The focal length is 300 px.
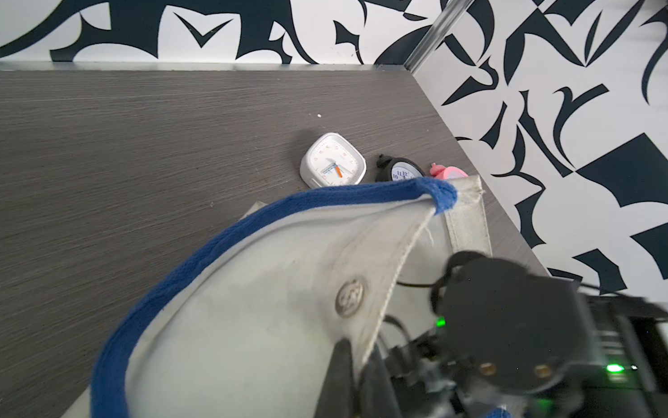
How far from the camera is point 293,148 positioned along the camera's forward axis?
0.500 meters

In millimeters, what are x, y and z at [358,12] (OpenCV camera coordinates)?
(52, -386, 607)

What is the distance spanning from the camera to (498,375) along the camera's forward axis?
0.117m

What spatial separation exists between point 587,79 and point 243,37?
2.253 feet

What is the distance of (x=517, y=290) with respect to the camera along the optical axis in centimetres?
13.6

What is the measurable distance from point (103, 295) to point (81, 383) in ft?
0.224

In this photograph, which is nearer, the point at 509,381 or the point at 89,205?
the point at 509,381

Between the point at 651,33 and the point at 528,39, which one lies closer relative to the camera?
the point at 651,33

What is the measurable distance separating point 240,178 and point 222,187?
0.097ft

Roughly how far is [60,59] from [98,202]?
0.215 meters

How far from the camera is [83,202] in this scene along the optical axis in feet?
1.084

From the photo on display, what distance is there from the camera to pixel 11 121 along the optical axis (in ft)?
1.094

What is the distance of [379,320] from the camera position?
0.296ft

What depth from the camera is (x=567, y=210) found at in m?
0.679

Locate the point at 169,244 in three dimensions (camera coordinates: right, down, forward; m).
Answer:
(-0.183, 0.035, 0.350)

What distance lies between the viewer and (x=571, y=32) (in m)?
0.581
